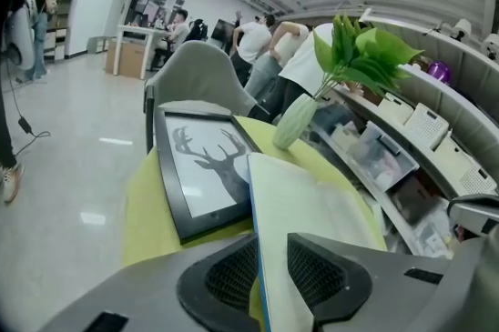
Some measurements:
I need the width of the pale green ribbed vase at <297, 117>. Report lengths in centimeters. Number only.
5.3
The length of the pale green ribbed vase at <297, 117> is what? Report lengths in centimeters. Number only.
12.4
